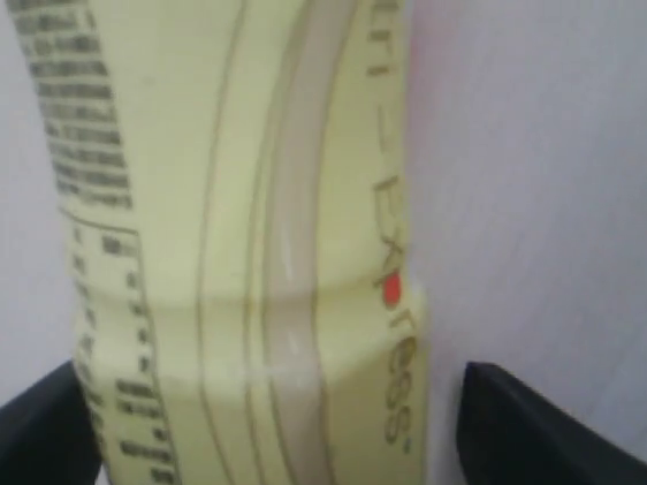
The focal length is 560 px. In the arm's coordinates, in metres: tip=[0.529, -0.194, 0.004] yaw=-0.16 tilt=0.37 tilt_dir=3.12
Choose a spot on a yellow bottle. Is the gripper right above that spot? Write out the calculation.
Yellow bottle: at (225, 138)
Going straight down, the gripper lands at: (291, 401)
Error right in the image ≈ 0.002 m
Error up in the image ≈ 0.062 m
Image right, in the arm's axes = (cos(yaw), sin(yaw)) = (cos(-0.16), sin(-0.16)) = (0.987, -0.159)
Image up, in the arm's axes = (-sin(yaw), cos(yaw)) = (0.159, 0.987)
Move = error right × image right + error up × image up = 0.002 × (0.987, -0.159) + 0.062 × (0.159, 0.987) = (0.012, 0.061) m
Goal = tip + move = (0.529, -0.194) + (0.012, 0.061) = (0.541, -0.133) m
Distance to move = √(0.012² + 0.061²) = 0.062 m
Lined up (within 0.02 m)? 0.062 ≥ 0.02, so no
